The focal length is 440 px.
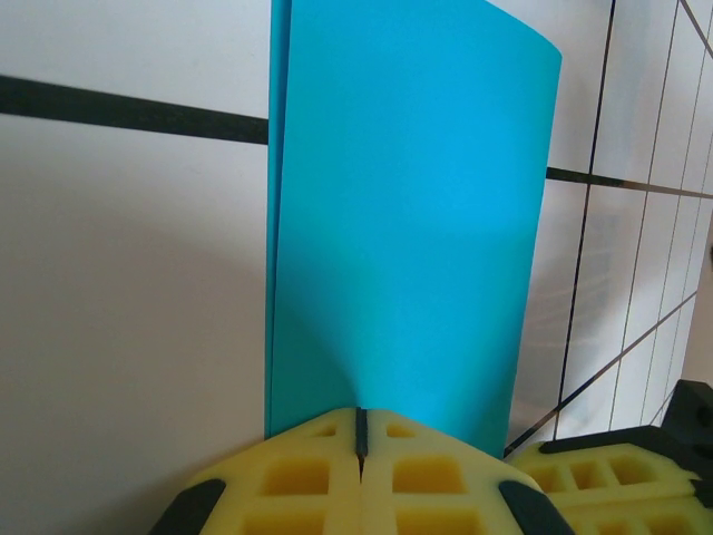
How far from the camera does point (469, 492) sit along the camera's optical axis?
62 millimetres

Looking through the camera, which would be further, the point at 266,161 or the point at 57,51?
the point at 266,161

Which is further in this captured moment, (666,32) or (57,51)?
(666,32)

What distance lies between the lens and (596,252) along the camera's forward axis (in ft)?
0.656

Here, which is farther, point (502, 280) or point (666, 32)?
point (666, 32)

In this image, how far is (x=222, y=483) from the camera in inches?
2.52

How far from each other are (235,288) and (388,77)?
5.1 cm

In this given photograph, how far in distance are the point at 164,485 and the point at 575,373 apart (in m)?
0.194

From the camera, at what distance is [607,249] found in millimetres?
212

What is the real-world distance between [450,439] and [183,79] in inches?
2.76

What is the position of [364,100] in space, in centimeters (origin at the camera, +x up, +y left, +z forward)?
(3.2, -0.2, 8.3)

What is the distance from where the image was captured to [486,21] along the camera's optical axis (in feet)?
0.351

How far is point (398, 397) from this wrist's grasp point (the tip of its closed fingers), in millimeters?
16

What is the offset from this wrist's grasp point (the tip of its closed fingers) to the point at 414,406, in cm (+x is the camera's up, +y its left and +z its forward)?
(-0.1, -1.4, 1.9)

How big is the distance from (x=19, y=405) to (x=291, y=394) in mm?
42

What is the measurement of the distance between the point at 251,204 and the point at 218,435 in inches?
1.51

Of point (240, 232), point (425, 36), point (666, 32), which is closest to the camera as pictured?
point (240, 232)

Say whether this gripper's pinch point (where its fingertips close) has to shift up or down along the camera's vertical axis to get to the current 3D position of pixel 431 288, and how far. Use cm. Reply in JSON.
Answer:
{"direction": "up", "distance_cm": 3.0}

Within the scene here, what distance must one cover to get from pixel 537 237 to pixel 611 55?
3.40 inches

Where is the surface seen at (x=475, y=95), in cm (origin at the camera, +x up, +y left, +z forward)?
(4.4, -3.0, 10.9)

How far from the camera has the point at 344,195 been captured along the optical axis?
0.084 meters

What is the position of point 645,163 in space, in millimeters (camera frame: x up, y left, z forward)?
(58, -158, 236)

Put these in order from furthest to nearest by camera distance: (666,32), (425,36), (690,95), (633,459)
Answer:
(690,95), (666,32), (633,459), (425,36)

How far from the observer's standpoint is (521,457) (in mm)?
139

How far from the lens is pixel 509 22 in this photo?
11.5 centimetres

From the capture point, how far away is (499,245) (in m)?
0.131

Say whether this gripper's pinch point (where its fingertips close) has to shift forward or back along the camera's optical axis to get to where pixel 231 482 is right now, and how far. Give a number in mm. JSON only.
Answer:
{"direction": "back", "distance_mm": 30}
